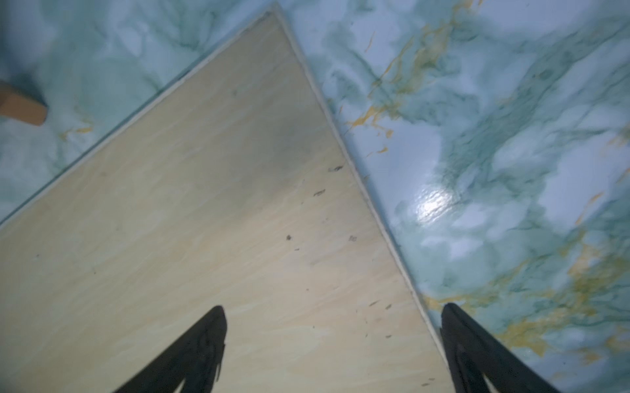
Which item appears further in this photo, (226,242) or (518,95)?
(226,242)

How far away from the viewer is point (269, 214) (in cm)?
13.7

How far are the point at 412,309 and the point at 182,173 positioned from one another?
0.168 m

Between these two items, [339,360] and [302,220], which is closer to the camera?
[302,220]

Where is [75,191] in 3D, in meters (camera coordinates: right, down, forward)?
(-0.170, 0.000, 0.148)

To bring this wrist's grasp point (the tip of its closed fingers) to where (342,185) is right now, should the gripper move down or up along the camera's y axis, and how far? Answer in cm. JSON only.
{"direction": "up", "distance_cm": 5.5}

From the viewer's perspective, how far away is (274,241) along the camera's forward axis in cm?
14.2

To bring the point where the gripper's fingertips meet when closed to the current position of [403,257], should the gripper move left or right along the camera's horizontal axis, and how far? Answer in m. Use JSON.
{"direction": "right", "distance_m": 0.046}

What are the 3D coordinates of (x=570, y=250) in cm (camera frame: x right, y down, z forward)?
(13.7, 3.1, 12.4)

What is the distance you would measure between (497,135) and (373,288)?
0.107 meters

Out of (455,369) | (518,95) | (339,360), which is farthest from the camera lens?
(339,360)

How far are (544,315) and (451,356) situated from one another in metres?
0.105

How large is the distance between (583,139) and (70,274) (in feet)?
1.087

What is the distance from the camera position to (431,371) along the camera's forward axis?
159 millimetres

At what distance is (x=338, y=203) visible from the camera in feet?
0.426

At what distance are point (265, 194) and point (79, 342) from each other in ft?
0.685

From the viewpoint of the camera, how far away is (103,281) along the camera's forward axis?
0.160 meters

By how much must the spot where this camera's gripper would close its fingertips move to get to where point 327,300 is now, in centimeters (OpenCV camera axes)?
(-0.1, 1.9, 5.6)

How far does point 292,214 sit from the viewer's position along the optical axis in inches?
5.30

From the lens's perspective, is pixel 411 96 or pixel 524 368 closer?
pixel 524 368

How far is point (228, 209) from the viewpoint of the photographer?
13.8cm

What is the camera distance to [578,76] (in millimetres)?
100

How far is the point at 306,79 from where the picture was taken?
11.2 centimetres

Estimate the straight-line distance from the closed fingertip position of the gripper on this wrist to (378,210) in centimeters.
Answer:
6.0

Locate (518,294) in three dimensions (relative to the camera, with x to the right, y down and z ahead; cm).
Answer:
(11.7, 5.9, 13.5)

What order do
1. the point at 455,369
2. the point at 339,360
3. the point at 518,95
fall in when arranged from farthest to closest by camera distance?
1. the point at 339,360
2. the point at 518,95
3. the point at 455,369

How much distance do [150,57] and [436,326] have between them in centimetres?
22.8
